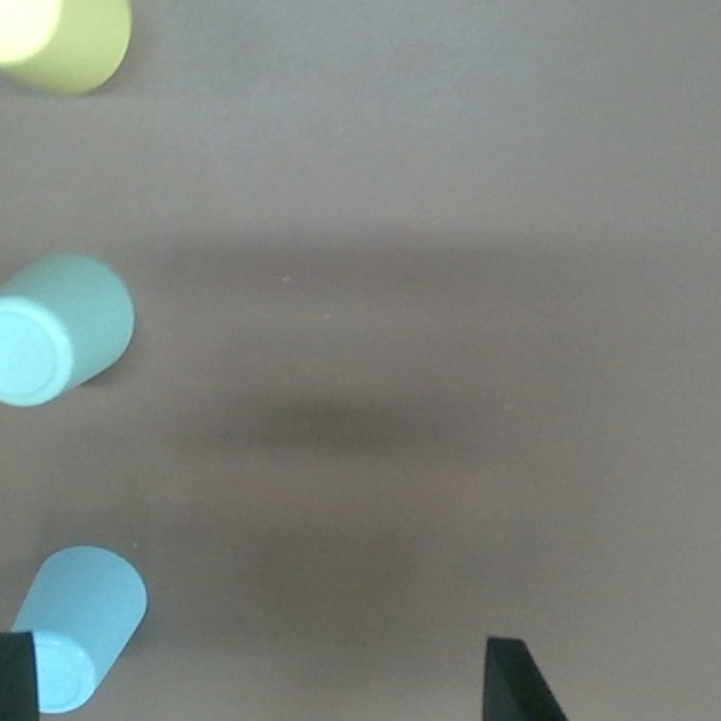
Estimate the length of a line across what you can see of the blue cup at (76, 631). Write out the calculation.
Physical size ≈ 6.6 cm
Opposite edges: (24, 599), (118, 657)
Size in the image = √((118 - 24)² + (657 - 599)²) = 110 px
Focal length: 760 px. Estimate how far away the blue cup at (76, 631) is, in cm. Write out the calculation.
Depth = focal length × physical size / size in the image = 760 × 6.6 / 110 = 45.6 cm
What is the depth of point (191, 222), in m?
0.43
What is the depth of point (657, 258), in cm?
43.2
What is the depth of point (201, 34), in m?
0.40
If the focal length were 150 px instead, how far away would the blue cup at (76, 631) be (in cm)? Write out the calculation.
Depth = focal length × physical size / size in the image = 150 × 6.6 / 110 = 9.0 cm
